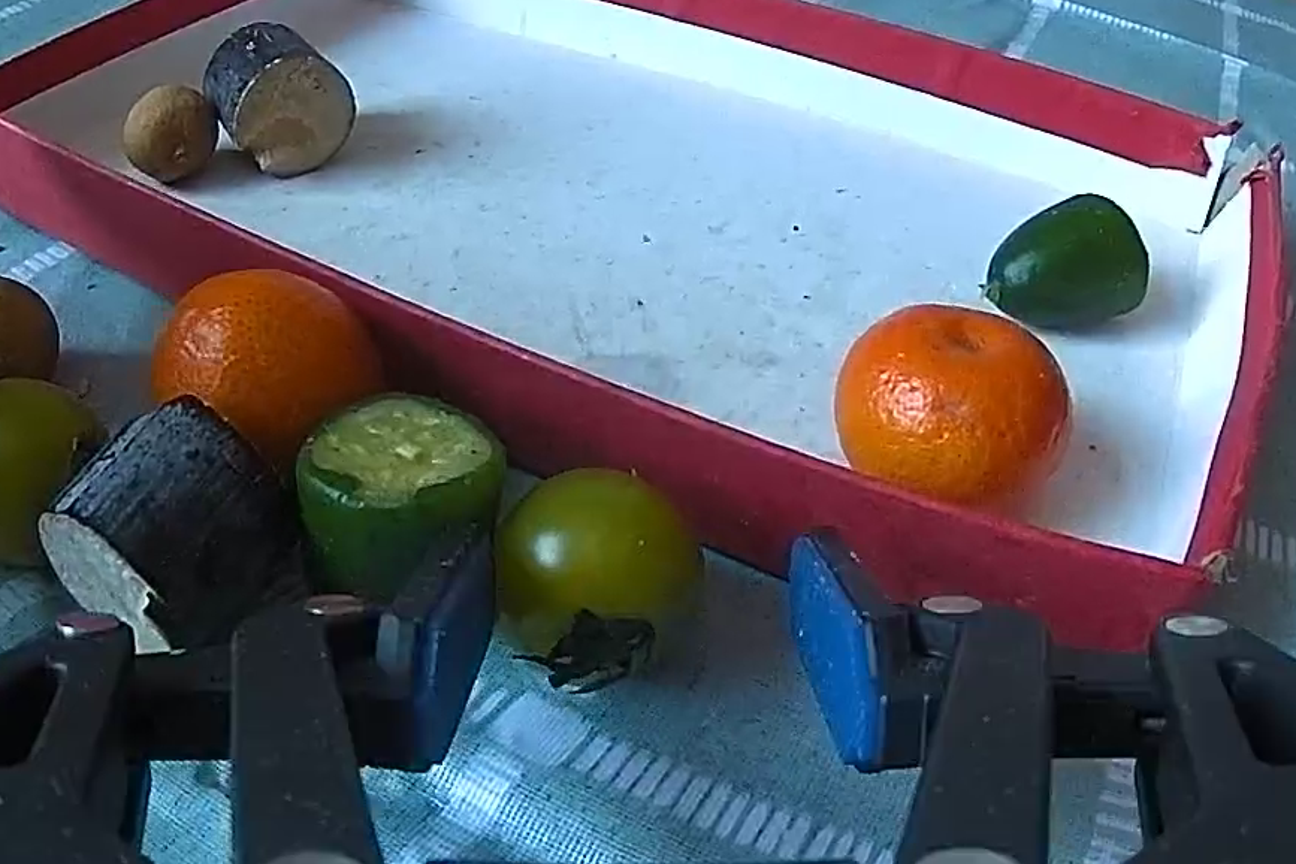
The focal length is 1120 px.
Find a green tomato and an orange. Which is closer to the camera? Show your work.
Green tomato: pixel (18, 438), depth ~ 16.9 cm
Orange: pixel (948, 398), depth ~ 19.2 cm
Compare the depths: 16.9 < 19.2
Closer to the camera: green tomato
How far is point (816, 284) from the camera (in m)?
0.271
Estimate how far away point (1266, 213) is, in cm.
26.1
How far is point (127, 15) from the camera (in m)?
0.310
